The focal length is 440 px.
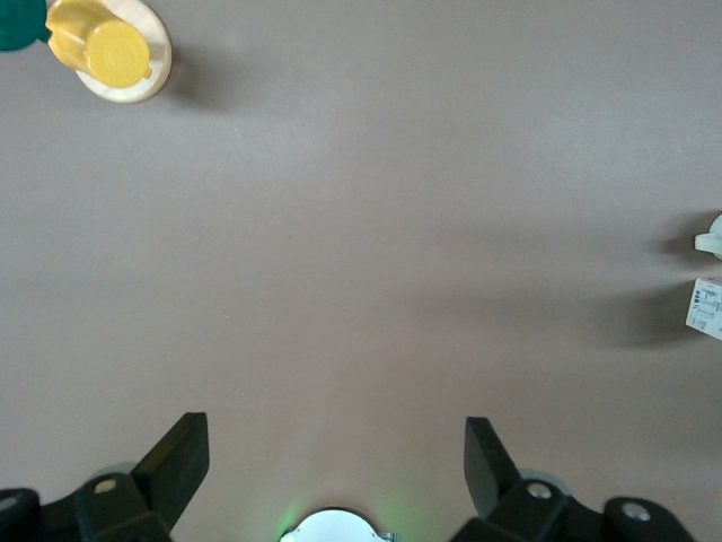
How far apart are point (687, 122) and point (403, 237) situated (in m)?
0.41

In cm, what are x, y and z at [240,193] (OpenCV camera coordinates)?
(-17.4, -11.6, 61.5)

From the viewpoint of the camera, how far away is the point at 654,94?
570 millimetres

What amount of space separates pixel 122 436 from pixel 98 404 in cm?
6.5

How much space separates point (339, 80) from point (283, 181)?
15.2 cm

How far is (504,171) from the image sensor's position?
0.60 metres

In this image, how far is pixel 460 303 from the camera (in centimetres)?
64.3

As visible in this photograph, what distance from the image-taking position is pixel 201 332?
0.67 m

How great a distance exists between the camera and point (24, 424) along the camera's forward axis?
0.71 metres

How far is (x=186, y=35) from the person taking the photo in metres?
0.57

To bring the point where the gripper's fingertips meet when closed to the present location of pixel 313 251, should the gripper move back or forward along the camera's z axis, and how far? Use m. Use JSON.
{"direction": "forward", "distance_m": 0.467}

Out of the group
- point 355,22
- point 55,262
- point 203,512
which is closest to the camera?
point 355,22

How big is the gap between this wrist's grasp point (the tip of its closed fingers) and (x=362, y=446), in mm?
580

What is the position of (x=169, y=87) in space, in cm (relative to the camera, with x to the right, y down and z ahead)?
(-26.2, -25.4, 58.4)

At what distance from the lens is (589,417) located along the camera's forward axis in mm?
681

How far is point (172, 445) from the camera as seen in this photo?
126mm

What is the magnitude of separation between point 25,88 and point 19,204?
0.16 metres

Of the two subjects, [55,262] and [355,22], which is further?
[55,262]

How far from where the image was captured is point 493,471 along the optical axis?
0.12m

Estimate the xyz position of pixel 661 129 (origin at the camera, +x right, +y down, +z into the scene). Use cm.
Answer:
(39.7, -19.6, 57.9)

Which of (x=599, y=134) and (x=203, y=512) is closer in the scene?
(x=599, y=134)

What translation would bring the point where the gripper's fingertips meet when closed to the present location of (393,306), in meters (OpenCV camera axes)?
(0.053, -0.017, 0.483)

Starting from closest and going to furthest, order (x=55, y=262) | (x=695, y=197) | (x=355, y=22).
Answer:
1. (x=355, y=22)
2. (x=695, y=197)
3. (x=55, y=262)

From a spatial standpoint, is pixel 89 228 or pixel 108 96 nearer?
pixel 108 96

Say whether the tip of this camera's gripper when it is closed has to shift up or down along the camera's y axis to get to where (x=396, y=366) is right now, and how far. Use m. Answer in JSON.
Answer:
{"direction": "down", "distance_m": 0.076}

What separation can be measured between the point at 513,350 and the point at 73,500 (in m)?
0.63

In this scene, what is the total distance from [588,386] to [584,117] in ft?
1.30
